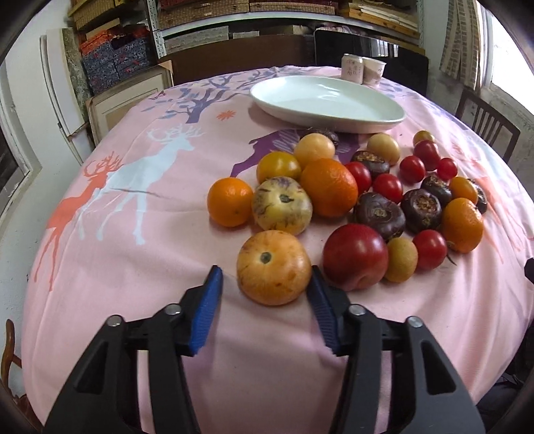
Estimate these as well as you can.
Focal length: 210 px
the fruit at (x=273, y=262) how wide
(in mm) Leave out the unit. 41
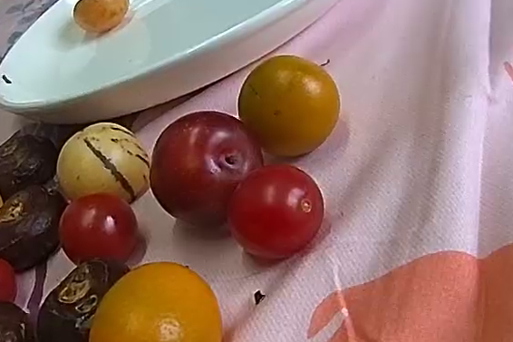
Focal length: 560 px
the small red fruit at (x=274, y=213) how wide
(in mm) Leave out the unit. 29
